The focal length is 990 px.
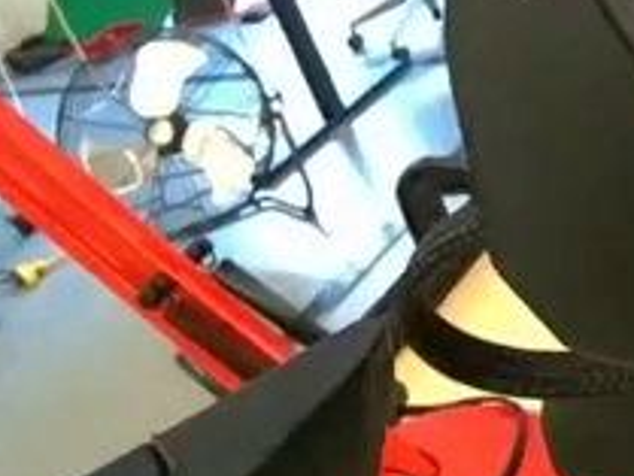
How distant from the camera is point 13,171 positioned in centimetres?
34.9

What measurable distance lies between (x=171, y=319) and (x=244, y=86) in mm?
2694

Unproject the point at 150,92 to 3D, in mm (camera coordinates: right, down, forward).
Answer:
(-428, -394, 2783)

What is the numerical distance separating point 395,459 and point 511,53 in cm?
25.5

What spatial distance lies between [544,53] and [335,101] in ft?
10.356

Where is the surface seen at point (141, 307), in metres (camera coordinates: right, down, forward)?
(-0.056, 0.023, 0.349)

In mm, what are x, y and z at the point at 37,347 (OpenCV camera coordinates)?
(-712, 285, 2839)

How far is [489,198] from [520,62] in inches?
0.79

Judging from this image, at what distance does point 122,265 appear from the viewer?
347 mm

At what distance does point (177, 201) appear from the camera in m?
2.995

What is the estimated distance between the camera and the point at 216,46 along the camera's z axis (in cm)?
283.2

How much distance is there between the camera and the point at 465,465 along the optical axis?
388 millimetres

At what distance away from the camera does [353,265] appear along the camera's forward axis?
2500 mm

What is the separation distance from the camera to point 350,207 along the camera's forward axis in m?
2.774

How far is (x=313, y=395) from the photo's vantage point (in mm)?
87

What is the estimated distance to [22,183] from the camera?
1.148ft
